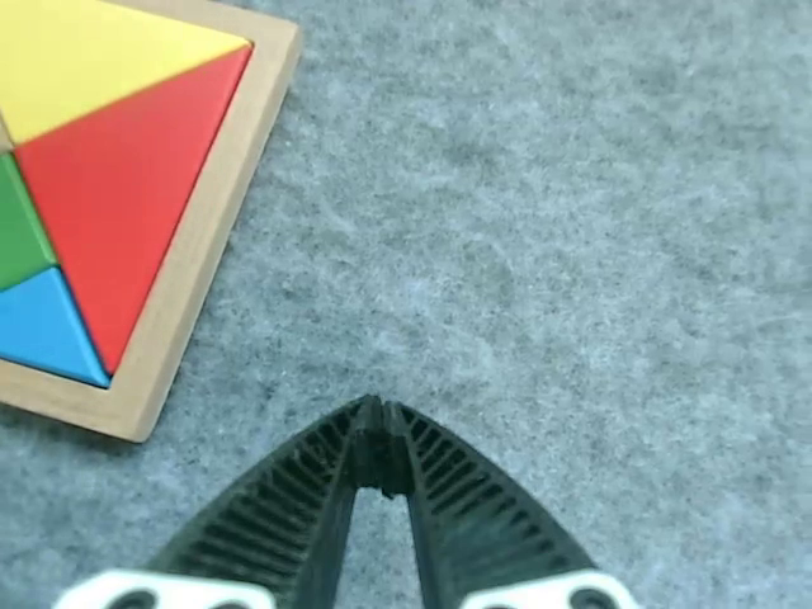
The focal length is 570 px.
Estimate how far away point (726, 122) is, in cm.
16.8
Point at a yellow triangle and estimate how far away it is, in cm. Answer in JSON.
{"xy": [74, 56], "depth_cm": 15.7}
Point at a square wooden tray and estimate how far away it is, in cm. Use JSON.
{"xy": [122, 411], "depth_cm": 13.7}
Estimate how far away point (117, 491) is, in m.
0.140
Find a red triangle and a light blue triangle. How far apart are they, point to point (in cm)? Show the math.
Red triangle: at (111, 176), depth: about 14.9 cm
Light blue triangle: at (43, 335), depth: about 13.9 cm
Offset across the image: about 4.2 cm
Depth offset = 14.9 - 13.9 = 1.0 cm
Distance = sqrt(offset across the image^2 + depth offset^2) = sqrt(4.2^2 + 1.0^2) = 4.3 cm
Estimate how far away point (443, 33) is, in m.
0.173
